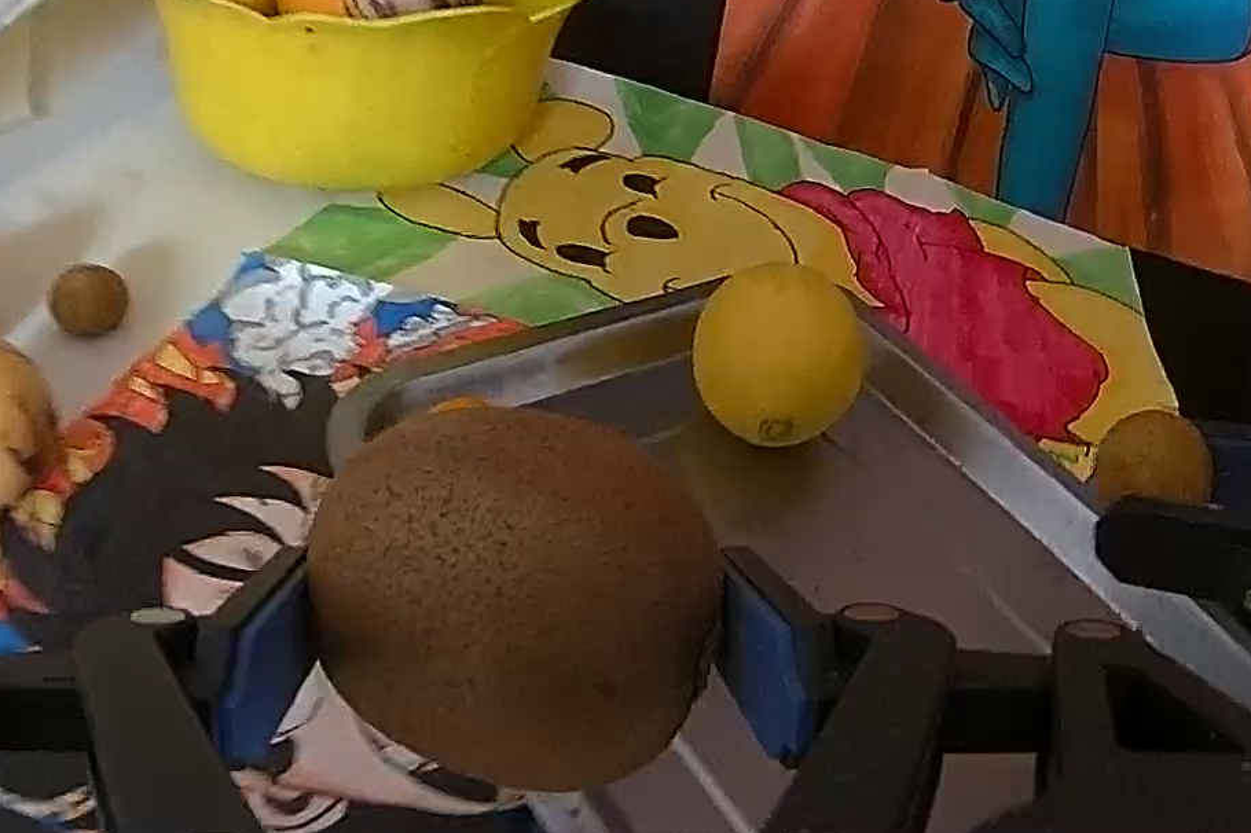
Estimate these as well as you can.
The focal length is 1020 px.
The kiwi @ 516,584: how wide, in mm?
54
What's the range from the camera to the yellow bowl @ 301,101, in mm?
395
Need to know the nearer one: the kiwi @ 516,584 or the metal tray @ 920,505.
kiwi
